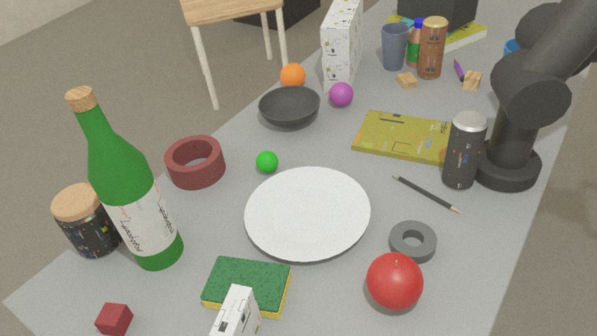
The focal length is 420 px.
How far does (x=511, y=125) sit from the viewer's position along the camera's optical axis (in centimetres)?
64.6

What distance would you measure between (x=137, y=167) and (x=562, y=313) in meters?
1.208

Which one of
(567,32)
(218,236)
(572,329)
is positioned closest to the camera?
(567,32)

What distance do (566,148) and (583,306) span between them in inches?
28.22

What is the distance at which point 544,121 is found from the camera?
61.3 centimetres

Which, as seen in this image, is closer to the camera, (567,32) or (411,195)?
(567,32)

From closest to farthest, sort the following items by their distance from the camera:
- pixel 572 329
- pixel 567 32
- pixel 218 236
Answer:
pixel 567 32
pixel 218 236
pixel 572 329

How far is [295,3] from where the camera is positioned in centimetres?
269.2

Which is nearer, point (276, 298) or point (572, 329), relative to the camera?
point (276, 298)

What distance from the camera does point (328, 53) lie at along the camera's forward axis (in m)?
0.915

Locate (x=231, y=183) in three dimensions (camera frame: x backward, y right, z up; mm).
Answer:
(-788, -125, -28)

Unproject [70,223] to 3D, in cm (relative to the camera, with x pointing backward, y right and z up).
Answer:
(-62.5, -33.9, -8.2)

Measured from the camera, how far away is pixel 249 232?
0.674 m

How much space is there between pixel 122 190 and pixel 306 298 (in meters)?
0.289

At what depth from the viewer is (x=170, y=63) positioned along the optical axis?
2.522 m

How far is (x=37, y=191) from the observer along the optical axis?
1775mm

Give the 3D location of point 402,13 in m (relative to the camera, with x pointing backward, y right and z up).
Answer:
(-1.151, 0.283, 0.423)

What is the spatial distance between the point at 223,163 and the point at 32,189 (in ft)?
4.581

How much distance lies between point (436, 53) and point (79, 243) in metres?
0.797

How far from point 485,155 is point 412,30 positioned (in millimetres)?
403

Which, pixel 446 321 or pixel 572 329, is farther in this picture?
pixel 572 329

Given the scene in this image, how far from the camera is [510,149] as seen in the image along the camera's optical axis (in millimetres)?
672

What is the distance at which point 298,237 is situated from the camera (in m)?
0.673
